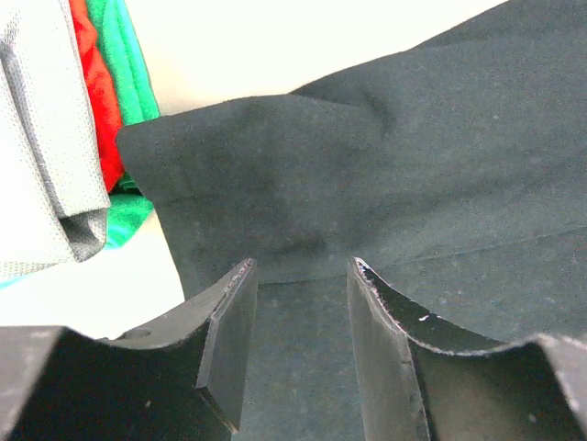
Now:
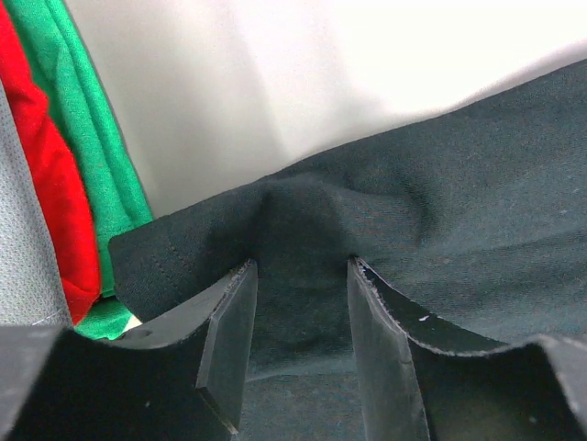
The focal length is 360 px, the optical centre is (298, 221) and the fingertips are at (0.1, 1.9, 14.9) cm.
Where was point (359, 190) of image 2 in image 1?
[331, 100]
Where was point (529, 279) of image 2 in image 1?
[476, 188]
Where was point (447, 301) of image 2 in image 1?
[408, 208]
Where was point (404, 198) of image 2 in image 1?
[367, 109]
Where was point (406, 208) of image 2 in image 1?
[369, 117]
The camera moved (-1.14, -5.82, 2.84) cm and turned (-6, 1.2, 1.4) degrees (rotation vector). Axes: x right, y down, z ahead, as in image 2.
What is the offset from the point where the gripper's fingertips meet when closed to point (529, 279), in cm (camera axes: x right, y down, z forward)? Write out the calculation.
Match in image 1: (476, 188)
Lens distortion: small
Corrected for the turn = (476, 188) rotated by (6, -1.2, -1.4) degrees = (468, 146)
Parallax in y = 146 − 279 = -133 px
Pixels from centre = 146 − 221 = -75 px
Depth = (focal length × move down − pixels from centre × move ahead) / parallax = (360 × (-5.82) − (-75) × 2.84) / (-133) = (-2095.2 − (-213)) / (-133) = -1882.2 / (-133) = 14.2 cm
Right of the camera ≈ 9.3 cm
Down from the camera ≈ 2.3 cm
From the fingertips = (right, down, depth) − fingertips = (9.3, 2.3, 14.2) − (0.1, 1.9, 14.9) = (9.2, 0.4, -0.7) cm
Would the fingertips close on that exact spot? no
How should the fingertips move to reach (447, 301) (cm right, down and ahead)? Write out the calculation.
Match in image 1: (408, 208)
Lens distortion: small
Corrected for the turn = (408, 208) rotated by (6, -1.2, -1.4) degrees = (400, 168)
Parallax in y = 168 − 301 = -133 px
Pixels from centre = 168 − 221 = -53 px
Depth = (focal length × move down − pixels from centre × move ahead) / parallax = (360 × (-5.82) − (-53) × 2.84) / (-133) = (-2095.2 − (-150.52)) / (-133) = -1944.68 / (-133) = 14.6 cm
Right of the camera = (x − centre x) × depth / focal length = (447 − 298) × 14.6 / 360 = 6.0 cm
Down from the camera = (y − centre y) × depth / focal length = (301 − 221) × 14.6 / 360 = 3.2 cm
From the fingertips = (right, down, depth) − fingertips = (6.0, 3.2, 14.6) − (0.1, 1.9, 14.9) = (5.9, 1.3, -0.3) cm
Would the fingertips close on that exact spot? no
